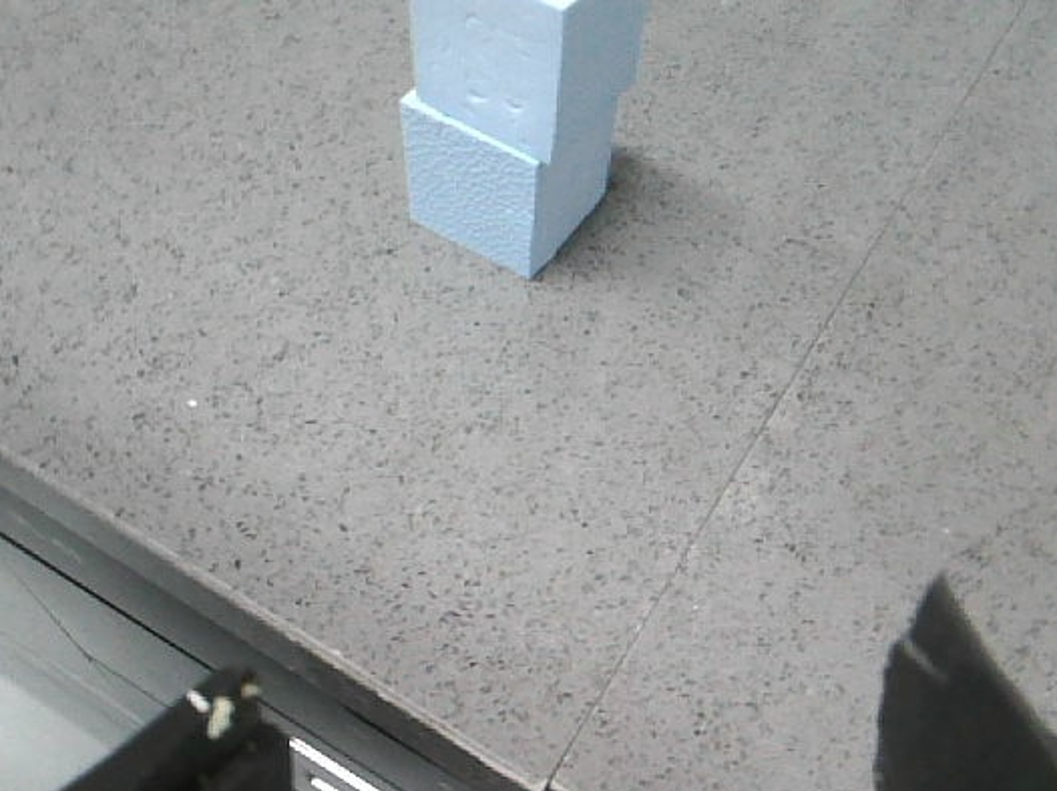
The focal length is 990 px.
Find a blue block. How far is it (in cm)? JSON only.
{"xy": [507, 205], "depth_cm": 37.3}
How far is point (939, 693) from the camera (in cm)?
9.9
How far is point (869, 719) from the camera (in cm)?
30.8
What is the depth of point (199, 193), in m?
0.411
